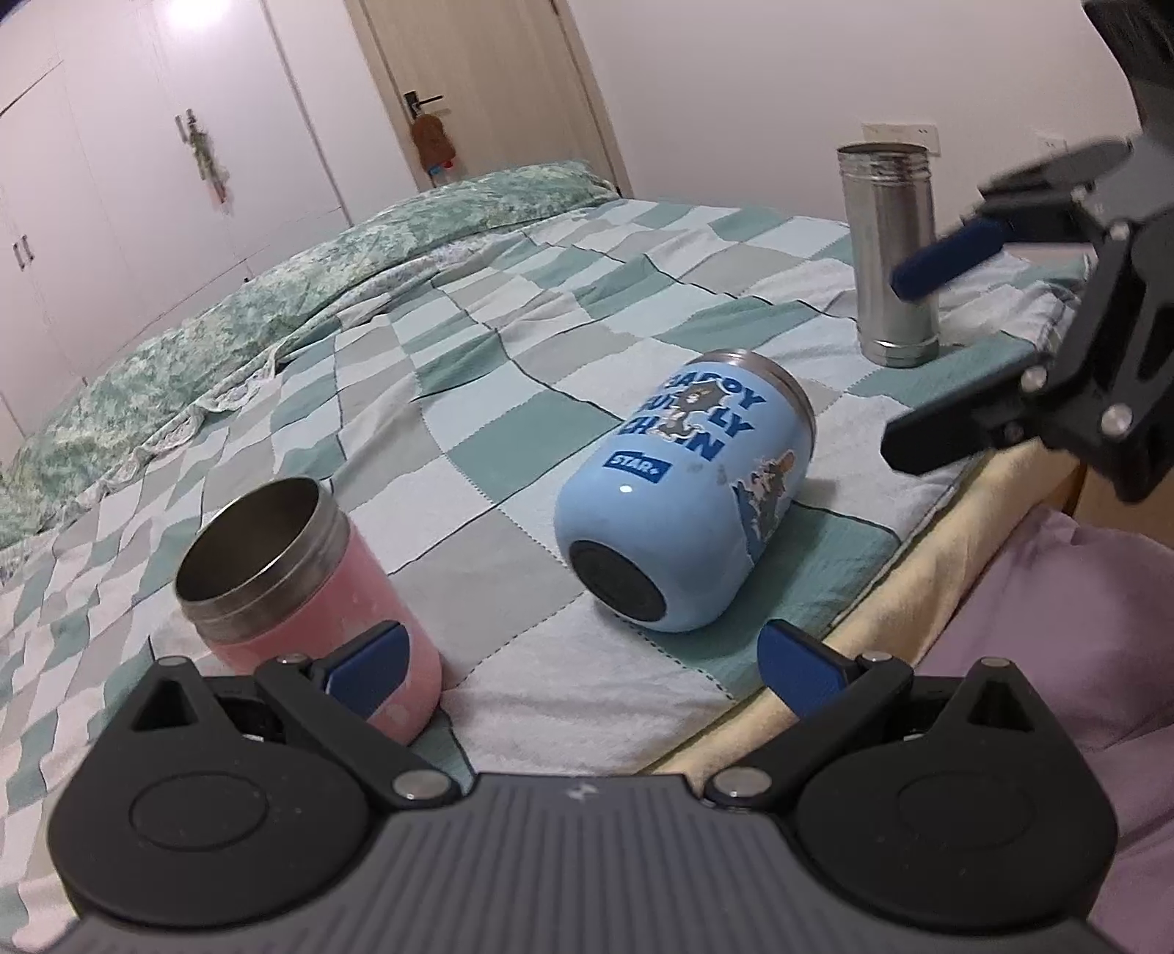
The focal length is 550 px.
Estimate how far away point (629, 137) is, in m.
2.102
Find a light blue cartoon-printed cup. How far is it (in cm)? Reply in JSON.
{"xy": [689, 492], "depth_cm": 18.9}
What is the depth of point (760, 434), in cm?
20.9
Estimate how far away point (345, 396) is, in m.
0.601
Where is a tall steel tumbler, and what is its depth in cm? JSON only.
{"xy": [887, 249], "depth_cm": 28.0}
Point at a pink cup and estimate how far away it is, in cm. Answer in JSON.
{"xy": [309, 608], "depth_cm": 16.8}
